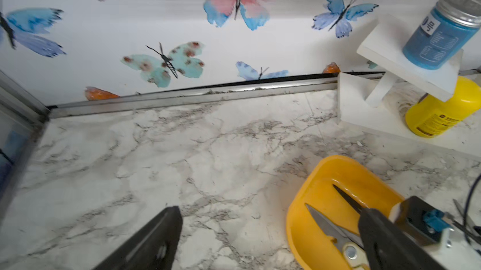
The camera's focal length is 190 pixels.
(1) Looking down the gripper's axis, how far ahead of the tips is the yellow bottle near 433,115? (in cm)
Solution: 26.4 cm
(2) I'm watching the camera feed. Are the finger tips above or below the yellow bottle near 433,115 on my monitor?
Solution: below
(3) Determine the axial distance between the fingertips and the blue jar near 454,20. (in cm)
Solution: 22.1 cm
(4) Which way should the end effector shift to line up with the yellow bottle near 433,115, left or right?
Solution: right
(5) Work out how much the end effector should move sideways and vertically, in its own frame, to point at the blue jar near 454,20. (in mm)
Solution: 250 mm to the right; 68 mm up
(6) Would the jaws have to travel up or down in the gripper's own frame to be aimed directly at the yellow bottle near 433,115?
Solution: down
